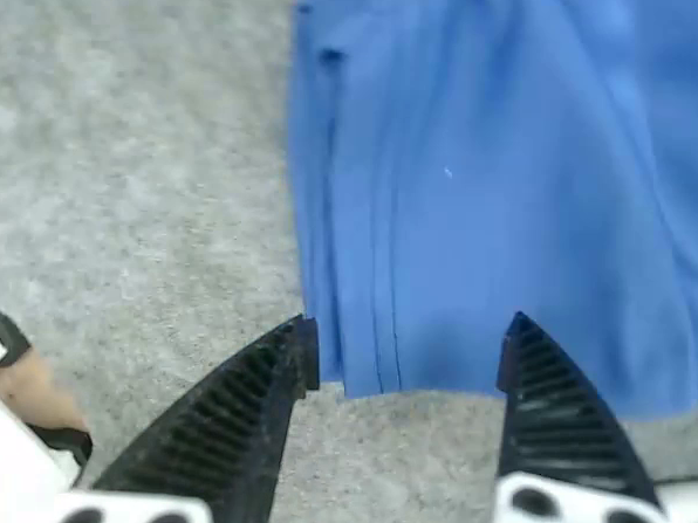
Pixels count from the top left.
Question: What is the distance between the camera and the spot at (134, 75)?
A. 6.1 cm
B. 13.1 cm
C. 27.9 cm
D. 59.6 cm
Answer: B.

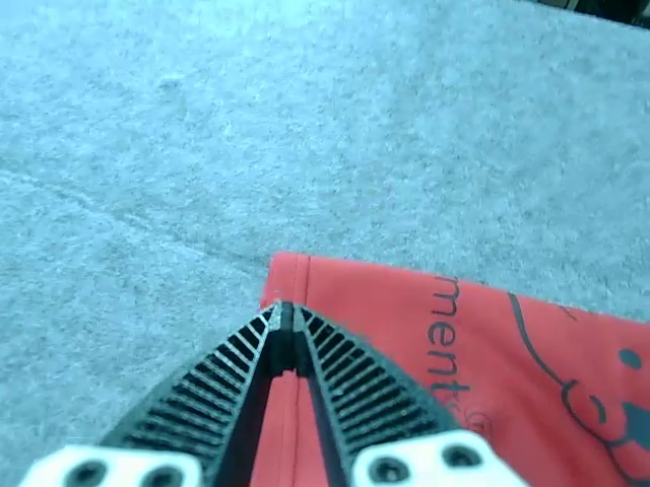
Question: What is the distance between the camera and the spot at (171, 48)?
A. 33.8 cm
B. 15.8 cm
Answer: A.

